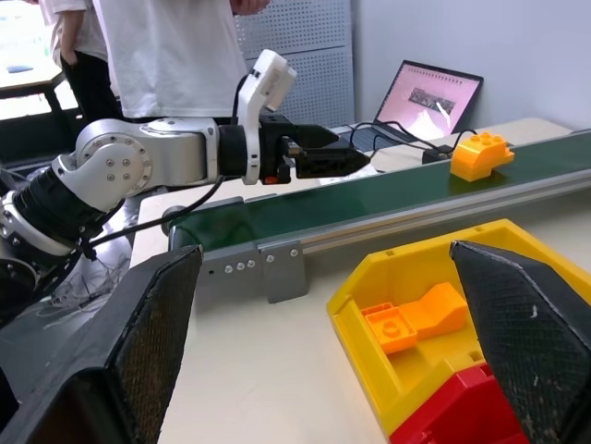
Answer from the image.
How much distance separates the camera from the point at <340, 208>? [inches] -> Around 14.4 in.
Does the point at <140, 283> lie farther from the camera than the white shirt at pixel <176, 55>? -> Nope.
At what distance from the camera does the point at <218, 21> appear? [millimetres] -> Around 918 mm.
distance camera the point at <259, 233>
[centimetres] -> Around 34.3 cm.
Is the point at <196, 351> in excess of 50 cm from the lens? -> Nope.
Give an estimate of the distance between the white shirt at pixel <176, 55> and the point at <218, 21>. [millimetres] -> Around 137 mm.
